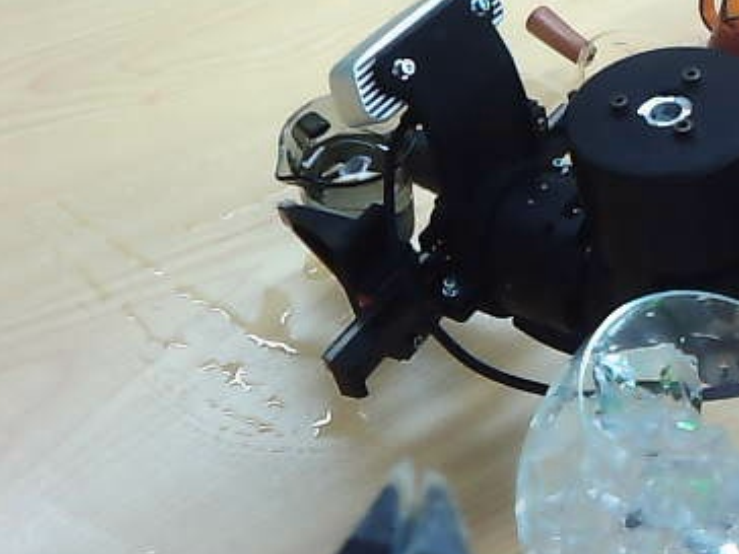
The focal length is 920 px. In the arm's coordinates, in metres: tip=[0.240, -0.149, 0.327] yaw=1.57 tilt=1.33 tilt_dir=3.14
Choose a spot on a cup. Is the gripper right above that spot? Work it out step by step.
Cup: at (340, 157)
Spot straight below the gripper: below the picture
Offset right in the picture ≈ -0.058 m
Offset up in the picture ≈ 0.255 m
Picture right, in the arm's axes = (cos(yaw), sin(yaw)) = (cos(1.57), sin(1.57)) = (0.001, 1.000)
Picture up, in the arm's axes = (-sin(yaw), cos(yaw)) = (-1.000, 0.001)
Move = offset right × picture right + offset up × picture up = -0.058 × (0.001, 1.000) + 0.255 × (-1.000, 0.001) = (-0.255, -0.058) m
Target = tip + move = (0.240, -0.149) + (-0.255, -0.058) = (-0.015, -0.207) m
Length of the move = √((-0.255)² + (-0.058)²) = 0.262 m
Lined up (within 0.02 m)? 0.262 ≥ 0.02, so no
